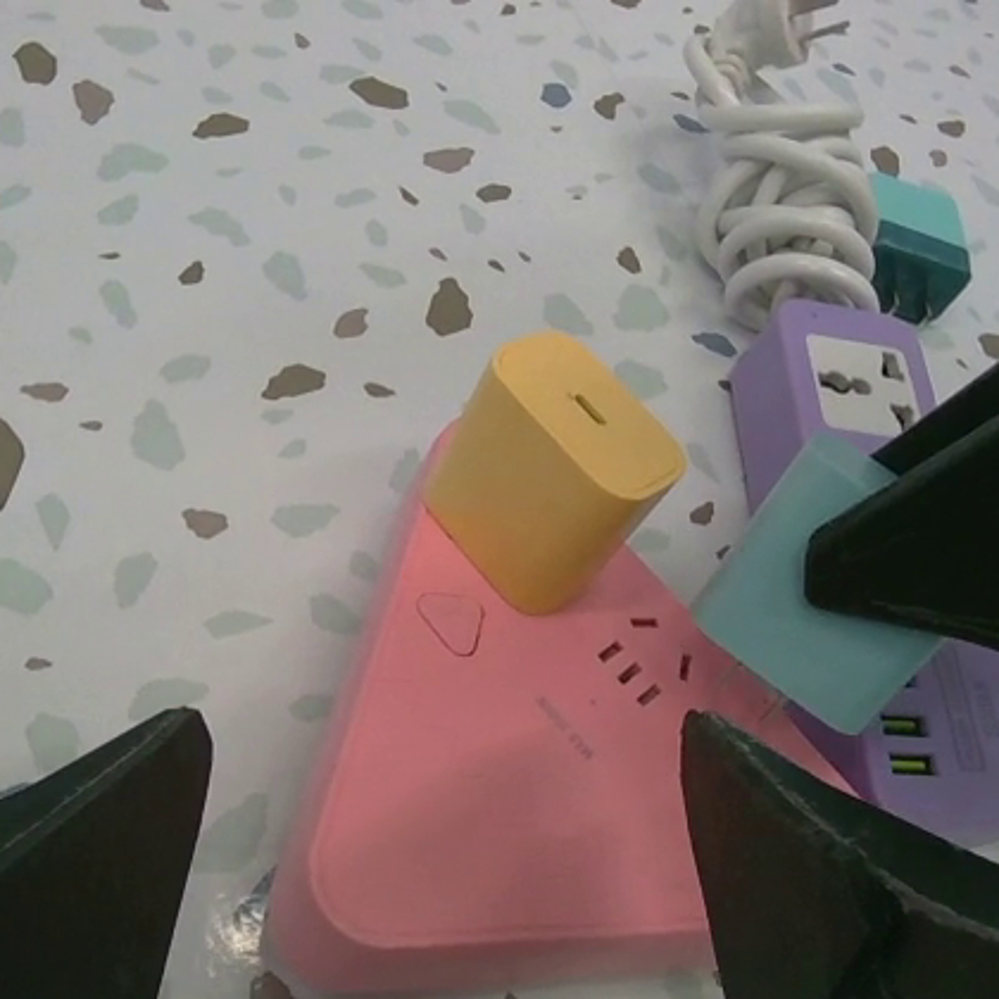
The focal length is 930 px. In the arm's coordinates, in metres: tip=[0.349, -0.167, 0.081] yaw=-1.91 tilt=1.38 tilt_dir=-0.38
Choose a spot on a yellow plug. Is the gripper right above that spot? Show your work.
Yellow plug: at (555, 465)
Spot straight below the gripper: (418, 779)
Offset right in the picture ≈ 0.020 m
Offset up in the picture ≈ 0.054 m
Picture right, in the arm's axes = (cos(yaw), sin(yaw)) = (cos(-1.91), sin(-1.91)) = (-0.333, -0.943)
Picture up, in the arm's axes = (-sin(yaw), cos(yaw)) = (0.943, -0.333)
Move = offset right * picture right + offset up * picture up = 0.020 * (-0.333, -0.943) + 0.054 * (0.943, -0.333) = (0.044, -0.037) m
Target = tip + move = (0.349, -0.167) + (0.044, -0.037) = (0.393, -0.204) m
Distance to move = sqrt(0.044^2 + (-0.037)^2) = 0.057 m
Lined up (within 0.02 m)? 0.057 >= 0.02, so no
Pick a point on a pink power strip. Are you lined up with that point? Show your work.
Pink power strip: at (491, 838)
Spot straight below the gripper: (418, 779)
Offset right in the picture ≈ 0.015 m
Offset up in the picture ≈ -0.009 m
Picture right, in the arm's axes = (cos(yaw), sin(yaw)) = (cos(-1.91), sin(-1.91)) = (-0.333, -0.943)
Picture up, in the arm's axes = (-sin(yaw), cos(yaw)) = (0.943, -0.333)
Move = offset right * picture right + offset up * picture up = 0.015 * (-0.333, -0.943) + (-0.009) * (0.943, -0.333) = (-0.013, -0.011) m
Target = tip + move = (0.349, -0.167) + (-0.013, -0.011) = (0.336, -0.178) m
Distance to move = sqrt((-0.013)^2 + (-0.011)^2) = 0.017 m
Lined up (within 0.02 m)? 0.017 < 0.02, so yes
